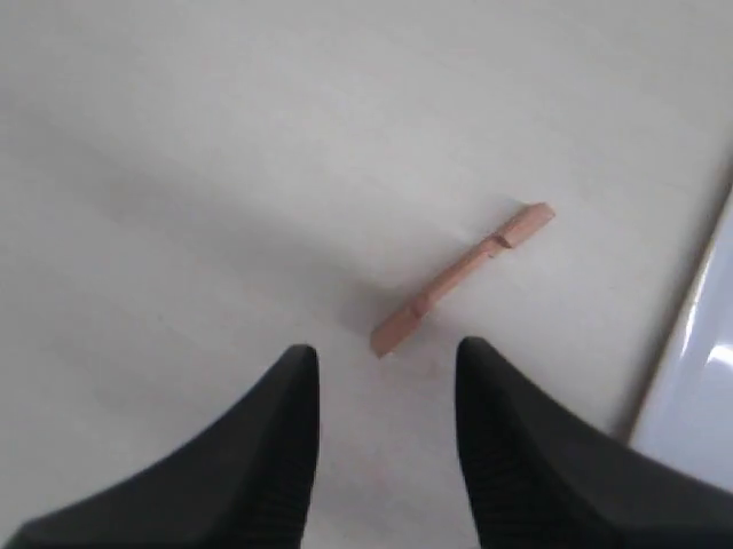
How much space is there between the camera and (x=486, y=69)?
0.211 metres

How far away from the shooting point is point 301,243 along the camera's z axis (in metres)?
0.213

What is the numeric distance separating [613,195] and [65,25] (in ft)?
0.701

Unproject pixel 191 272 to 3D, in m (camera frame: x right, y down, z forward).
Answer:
(-0.066, 0.008, 0.215)

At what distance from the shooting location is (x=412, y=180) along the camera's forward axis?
8.35 inches

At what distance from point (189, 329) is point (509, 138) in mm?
140

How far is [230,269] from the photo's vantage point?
0.214 m

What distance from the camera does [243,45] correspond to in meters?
0.212

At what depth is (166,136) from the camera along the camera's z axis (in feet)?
0.701

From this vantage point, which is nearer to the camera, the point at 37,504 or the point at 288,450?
the point at 288,450

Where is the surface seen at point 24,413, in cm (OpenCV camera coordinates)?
(-13.0, 6.2, 21.7)

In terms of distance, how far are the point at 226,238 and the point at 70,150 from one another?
67mm

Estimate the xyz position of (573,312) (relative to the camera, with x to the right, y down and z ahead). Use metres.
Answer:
(0.078, 0.023, 0.213)

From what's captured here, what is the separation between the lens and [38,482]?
21.8 cm

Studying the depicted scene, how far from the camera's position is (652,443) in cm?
21.2

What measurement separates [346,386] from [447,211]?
0.251 ft

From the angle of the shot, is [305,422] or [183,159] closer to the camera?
[305,422]

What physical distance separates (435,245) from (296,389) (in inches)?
4.99

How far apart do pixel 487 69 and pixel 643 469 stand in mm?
171

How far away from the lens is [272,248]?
0.214 m

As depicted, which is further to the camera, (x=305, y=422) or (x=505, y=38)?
(x=505, y=38)
